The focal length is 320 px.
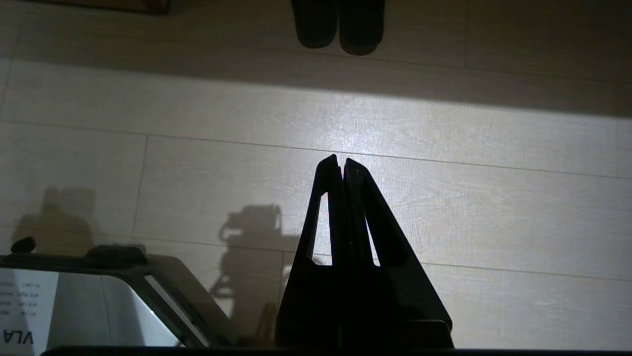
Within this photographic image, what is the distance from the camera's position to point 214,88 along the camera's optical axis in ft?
2.02

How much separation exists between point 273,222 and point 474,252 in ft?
1.24

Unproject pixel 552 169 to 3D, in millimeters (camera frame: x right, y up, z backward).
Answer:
(450, 16, -609)

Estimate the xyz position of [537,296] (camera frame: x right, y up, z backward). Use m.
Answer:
(0.403, -0.218, -0.580)

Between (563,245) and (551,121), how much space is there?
0.24 metres

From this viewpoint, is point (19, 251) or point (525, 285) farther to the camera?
point (525, 285)

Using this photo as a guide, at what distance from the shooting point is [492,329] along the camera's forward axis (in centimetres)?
57.2

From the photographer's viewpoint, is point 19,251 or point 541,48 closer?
point 19,251

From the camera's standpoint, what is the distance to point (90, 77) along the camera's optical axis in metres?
0.61

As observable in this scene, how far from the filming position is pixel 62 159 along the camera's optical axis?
596 mm

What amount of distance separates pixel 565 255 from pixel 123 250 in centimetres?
77.0

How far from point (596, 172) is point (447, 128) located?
0.30 m

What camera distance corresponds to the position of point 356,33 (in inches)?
23.78

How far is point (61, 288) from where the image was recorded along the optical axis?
0.34m

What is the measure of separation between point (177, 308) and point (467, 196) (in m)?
0.52

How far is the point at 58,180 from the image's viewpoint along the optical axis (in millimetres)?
590

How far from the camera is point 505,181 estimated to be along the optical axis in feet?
1.99

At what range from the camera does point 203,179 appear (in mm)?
597

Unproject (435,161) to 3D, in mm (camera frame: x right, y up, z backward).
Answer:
(224, 31, -608)

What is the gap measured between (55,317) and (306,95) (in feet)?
1.61
